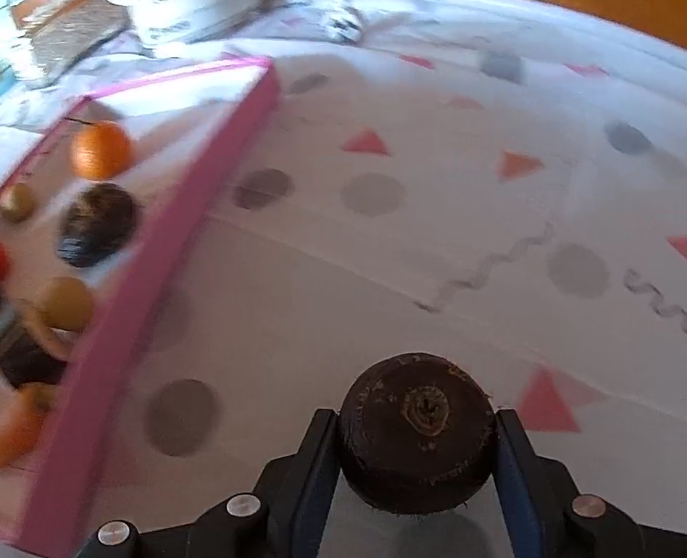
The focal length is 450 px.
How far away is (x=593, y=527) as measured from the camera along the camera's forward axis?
5.8 cm

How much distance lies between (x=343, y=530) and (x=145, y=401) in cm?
8.9

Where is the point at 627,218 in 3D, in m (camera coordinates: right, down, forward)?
(0.138, -0.032, 0.186)

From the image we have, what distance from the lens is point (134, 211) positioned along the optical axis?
21.1cm

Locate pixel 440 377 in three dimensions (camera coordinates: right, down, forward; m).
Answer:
(0.025, 0.025, 0.110)

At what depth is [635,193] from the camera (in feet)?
0.64

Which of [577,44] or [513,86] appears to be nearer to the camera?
[513,86]

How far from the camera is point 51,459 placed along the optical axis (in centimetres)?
11.4

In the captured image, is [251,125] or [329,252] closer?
[329,252]

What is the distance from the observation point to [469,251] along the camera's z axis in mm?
184

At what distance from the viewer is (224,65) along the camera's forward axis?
0.917 ft

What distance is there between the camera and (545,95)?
9.72 inches

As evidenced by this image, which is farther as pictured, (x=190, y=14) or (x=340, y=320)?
(x=190, y=14)

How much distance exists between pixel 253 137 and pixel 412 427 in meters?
0.21

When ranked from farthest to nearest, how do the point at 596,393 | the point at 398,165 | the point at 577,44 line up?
the point at 577,44 > the point at 398,165 > the point at 596,393

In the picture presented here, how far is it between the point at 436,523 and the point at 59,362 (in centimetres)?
15.6

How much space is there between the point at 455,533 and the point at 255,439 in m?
0.07

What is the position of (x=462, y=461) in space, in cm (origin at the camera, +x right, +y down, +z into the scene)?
(2.7, 4.3, 9.6)

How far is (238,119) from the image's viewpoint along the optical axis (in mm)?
234

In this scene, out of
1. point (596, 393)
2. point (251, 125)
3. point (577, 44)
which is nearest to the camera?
point (596, 393)

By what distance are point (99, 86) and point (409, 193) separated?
0.40m

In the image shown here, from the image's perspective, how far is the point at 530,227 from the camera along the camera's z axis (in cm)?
18.9

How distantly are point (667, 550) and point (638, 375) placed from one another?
0.333 feet
